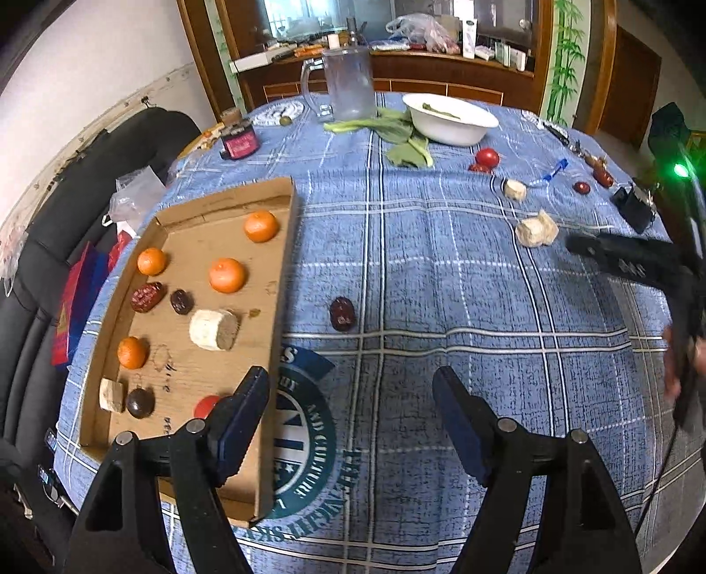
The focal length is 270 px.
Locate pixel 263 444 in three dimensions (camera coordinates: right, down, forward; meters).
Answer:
(-0.053, 0.088, 0.139)

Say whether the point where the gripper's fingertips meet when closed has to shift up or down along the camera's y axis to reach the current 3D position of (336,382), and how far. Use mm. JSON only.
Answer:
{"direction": "down", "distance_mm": 25}

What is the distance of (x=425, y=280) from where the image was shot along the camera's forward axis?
0.730 ft

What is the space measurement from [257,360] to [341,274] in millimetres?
102

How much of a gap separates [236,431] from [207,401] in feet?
0.355

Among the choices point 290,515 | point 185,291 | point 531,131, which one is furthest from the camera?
point 531,131

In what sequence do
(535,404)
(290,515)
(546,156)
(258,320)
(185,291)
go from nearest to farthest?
(290,515), (535,404), (258,320), (185,291), (546,156)

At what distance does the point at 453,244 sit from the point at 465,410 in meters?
0.193

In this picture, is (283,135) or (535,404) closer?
(535,404)

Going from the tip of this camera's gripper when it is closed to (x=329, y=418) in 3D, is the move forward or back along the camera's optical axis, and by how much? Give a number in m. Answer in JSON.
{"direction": "forward", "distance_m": 0.040}

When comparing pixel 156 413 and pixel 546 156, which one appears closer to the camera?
pixel 156 413

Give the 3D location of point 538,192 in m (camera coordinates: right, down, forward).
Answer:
(0.246, -0.138, 0.277)

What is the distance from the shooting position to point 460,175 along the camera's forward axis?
0.962ft

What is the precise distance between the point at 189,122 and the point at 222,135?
3.364ft

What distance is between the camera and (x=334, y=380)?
18.5cm

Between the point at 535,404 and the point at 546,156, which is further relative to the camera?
the point at 546,156

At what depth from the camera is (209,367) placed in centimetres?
19.6

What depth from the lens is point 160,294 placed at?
235 mm

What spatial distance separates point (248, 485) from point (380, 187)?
31.9 centimetres

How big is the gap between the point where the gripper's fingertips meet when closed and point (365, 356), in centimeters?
6.3

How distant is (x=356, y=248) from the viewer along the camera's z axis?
251 millimetres

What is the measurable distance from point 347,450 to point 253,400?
0.096 meters

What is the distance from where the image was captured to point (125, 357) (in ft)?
0.597

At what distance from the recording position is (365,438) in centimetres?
16.1

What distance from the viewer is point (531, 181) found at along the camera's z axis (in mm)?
280

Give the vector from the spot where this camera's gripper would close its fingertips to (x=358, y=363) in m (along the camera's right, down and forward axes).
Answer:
(0.005, 0.013, 0.059)

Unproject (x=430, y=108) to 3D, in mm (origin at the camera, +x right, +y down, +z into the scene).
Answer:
(129, -311, 354)
